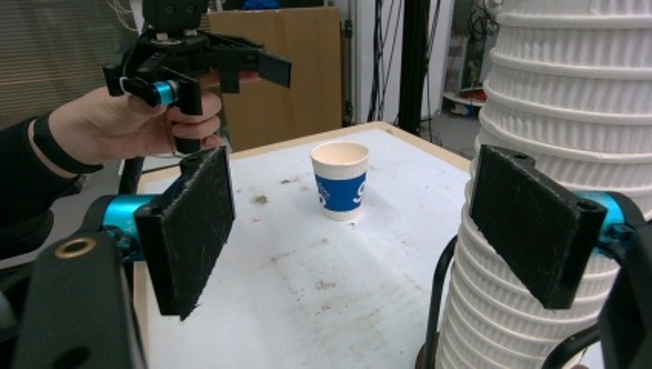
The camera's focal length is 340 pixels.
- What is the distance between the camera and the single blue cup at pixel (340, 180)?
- That's 43.1 centimeters.
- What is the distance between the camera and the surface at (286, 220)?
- That's 47.4 centimeters.
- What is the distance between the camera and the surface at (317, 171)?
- That's 43.9 centimeters.
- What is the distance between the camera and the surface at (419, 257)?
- That's 39.4 centimeters.
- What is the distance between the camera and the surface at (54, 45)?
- That's 195.8 centimeters.
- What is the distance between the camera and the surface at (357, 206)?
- That's 46.8 centimeters.
